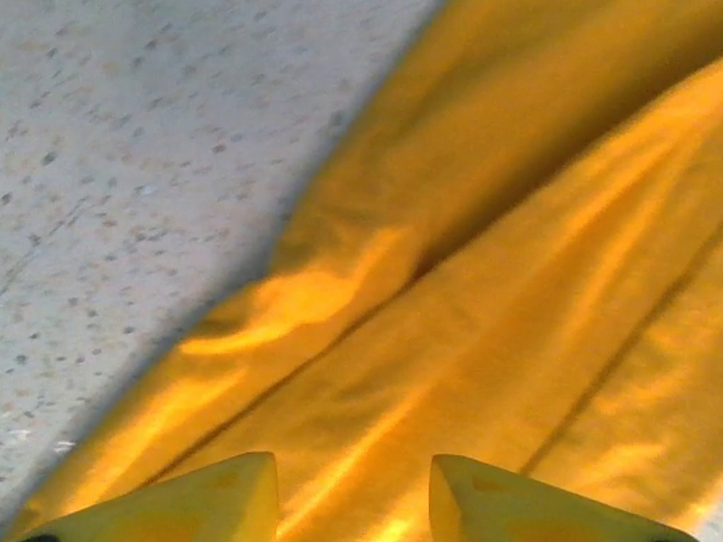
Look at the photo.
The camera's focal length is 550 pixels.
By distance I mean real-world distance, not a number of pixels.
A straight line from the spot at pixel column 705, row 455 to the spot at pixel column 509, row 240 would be 0.13 m long.
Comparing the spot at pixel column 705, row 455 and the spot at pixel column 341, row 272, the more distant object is the spot at pixel column 705, row 455.
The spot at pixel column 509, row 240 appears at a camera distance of 0.19 m.
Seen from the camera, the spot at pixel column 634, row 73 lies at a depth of 0.20 m.
